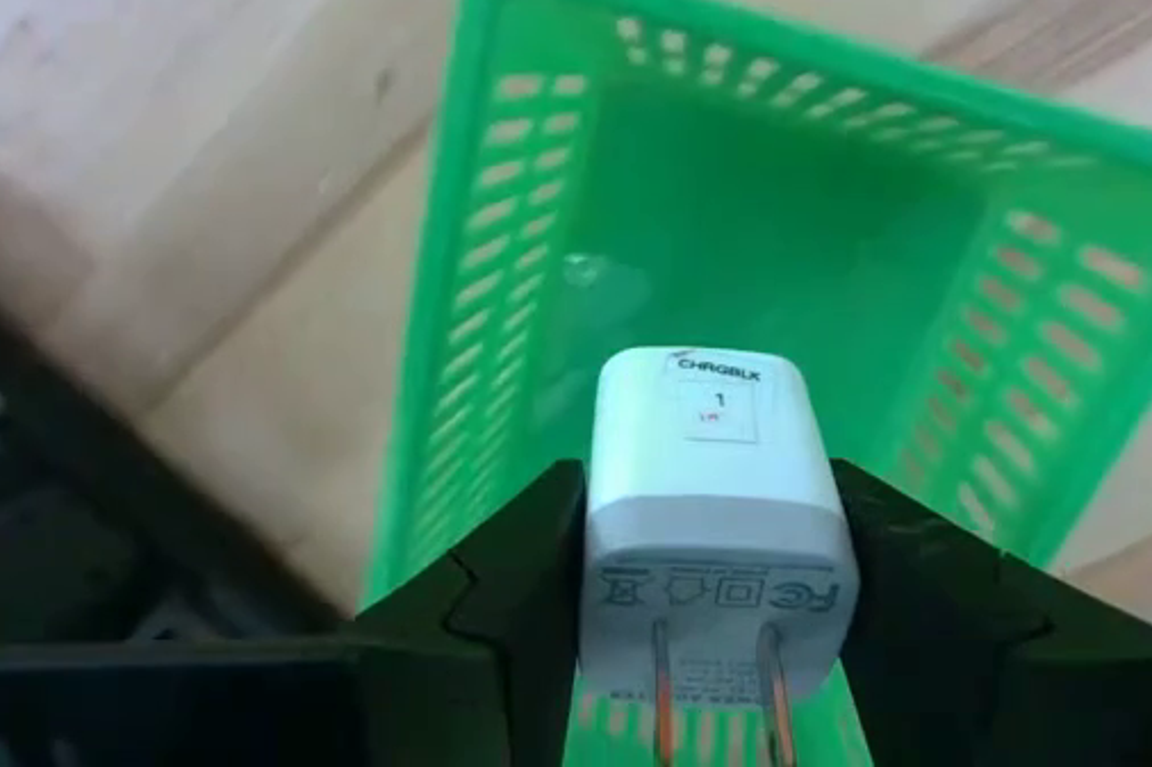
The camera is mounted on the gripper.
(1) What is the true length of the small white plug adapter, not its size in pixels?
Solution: Approx. 4.7 cm
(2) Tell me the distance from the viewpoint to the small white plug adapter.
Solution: Approx. 8.0 cm
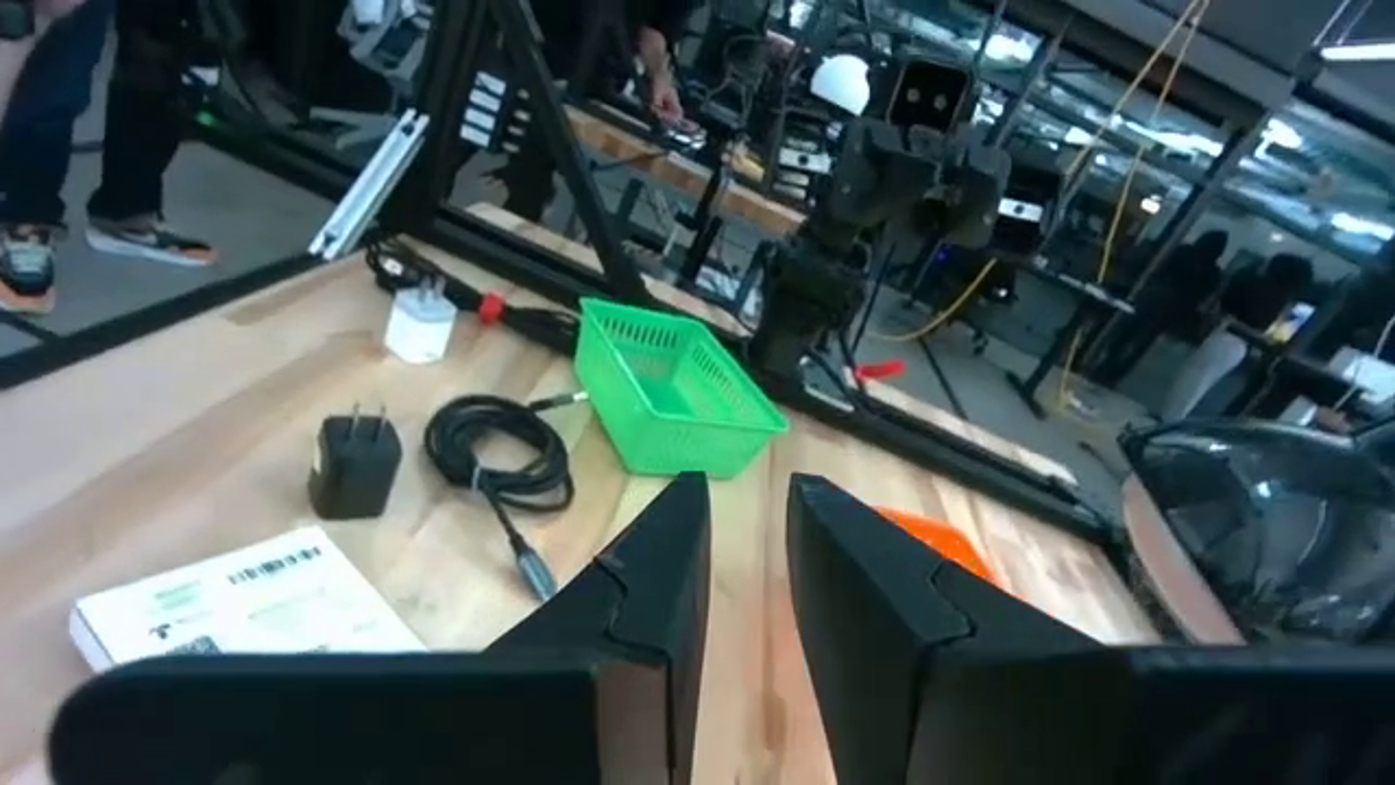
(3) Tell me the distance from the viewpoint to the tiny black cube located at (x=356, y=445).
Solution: Approx. 32.1 cm
